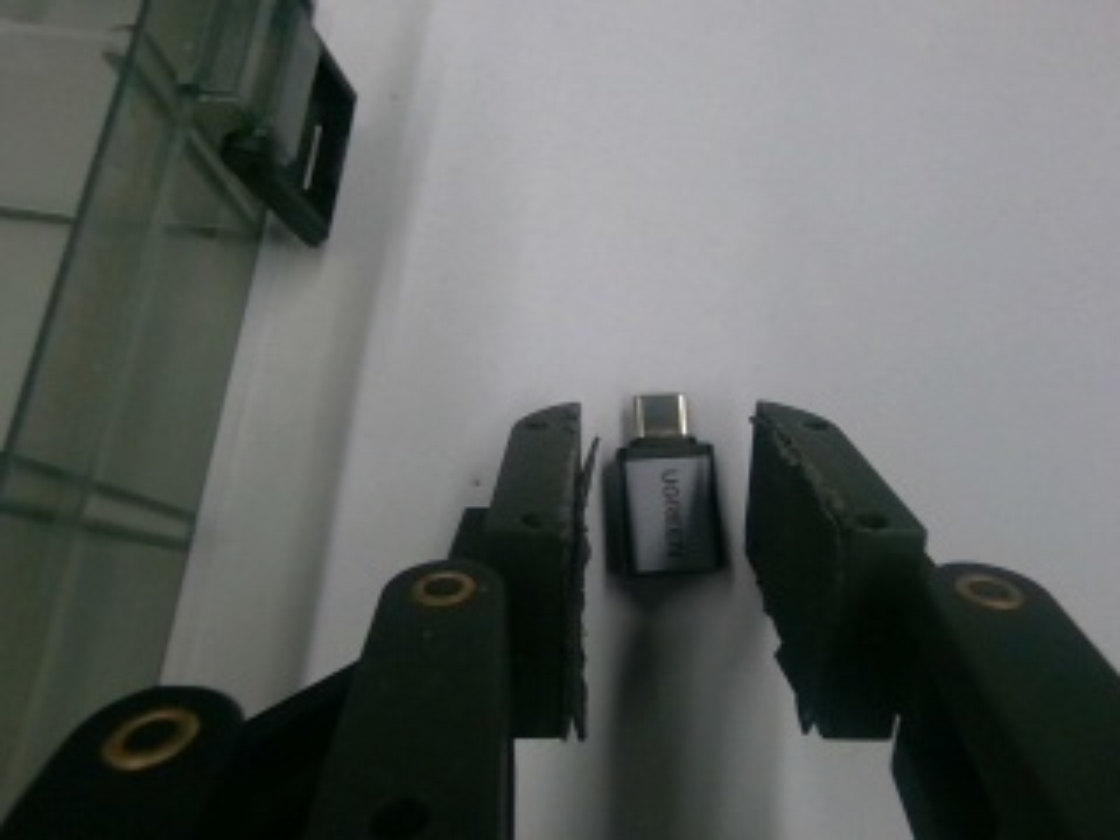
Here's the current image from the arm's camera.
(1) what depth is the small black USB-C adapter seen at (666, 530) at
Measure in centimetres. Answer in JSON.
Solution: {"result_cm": 10.8}
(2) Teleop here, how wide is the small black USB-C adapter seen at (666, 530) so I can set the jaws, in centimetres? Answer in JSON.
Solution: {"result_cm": 1.3}
